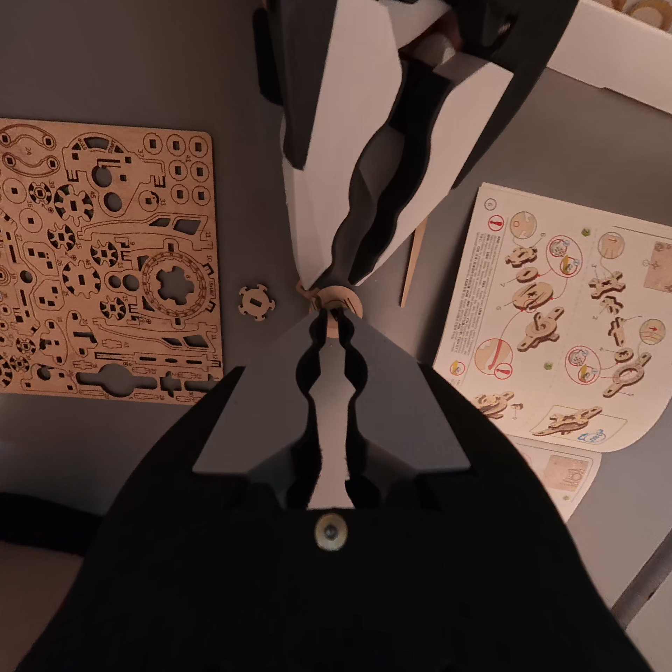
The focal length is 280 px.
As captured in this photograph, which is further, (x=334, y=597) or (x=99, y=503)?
(x=99, y=503)

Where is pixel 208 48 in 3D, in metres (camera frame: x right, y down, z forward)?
(-0.064, -0.145, 0.142)

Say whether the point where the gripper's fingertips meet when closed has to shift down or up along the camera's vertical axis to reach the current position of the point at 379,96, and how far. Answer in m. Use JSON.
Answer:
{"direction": "up", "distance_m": 0.058}

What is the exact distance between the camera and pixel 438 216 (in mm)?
162

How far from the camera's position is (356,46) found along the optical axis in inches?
2.88

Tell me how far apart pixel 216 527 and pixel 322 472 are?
0.576 feet

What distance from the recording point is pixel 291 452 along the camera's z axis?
2.70 inches

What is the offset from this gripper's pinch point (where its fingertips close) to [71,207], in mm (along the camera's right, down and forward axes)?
(-151, -61, 10)

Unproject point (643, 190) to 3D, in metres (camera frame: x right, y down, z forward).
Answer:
(0.169, -0.080, 0.155)

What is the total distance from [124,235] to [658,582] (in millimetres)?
478

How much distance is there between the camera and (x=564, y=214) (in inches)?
6.22

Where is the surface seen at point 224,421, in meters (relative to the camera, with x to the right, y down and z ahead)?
(-0.030, 0.023, 0.076)

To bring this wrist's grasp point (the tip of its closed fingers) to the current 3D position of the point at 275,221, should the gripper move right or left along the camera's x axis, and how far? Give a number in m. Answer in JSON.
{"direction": "left", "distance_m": 0.034}

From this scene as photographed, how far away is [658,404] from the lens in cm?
16.9

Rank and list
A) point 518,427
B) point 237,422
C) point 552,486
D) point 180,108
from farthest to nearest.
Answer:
point 552,486 > point 518,427 > point 180,108 > point 237,422

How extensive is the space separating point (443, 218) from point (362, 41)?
0.10 meters

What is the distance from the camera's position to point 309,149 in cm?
8.8

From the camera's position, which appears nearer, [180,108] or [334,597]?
[334,597]

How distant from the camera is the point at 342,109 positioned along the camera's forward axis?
83 mm

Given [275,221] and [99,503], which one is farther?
[99,503]

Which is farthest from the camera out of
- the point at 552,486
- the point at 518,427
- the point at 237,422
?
the point at 552,486

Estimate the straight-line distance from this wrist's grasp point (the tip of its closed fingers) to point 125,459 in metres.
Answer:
0.20

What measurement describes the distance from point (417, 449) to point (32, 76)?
254 mm

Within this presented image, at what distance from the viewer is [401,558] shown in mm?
47

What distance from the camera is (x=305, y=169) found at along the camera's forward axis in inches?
3.62

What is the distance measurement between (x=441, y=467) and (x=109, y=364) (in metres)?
0.22

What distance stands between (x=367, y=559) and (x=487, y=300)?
0.15 metres
